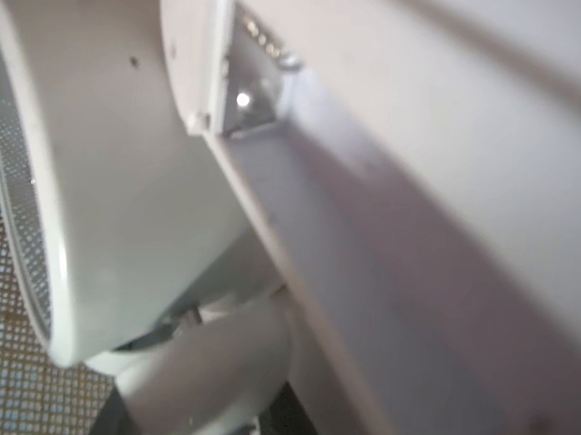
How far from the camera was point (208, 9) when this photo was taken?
63mm

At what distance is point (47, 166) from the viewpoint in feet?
0.217

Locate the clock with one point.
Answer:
[107, 171]

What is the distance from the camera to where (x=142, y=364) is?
0.079 meters

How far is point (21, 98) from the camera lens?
0.065 meters

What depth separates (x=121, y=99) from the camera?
0.249ft

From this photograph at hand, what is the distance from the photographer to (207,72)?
0.226 feet
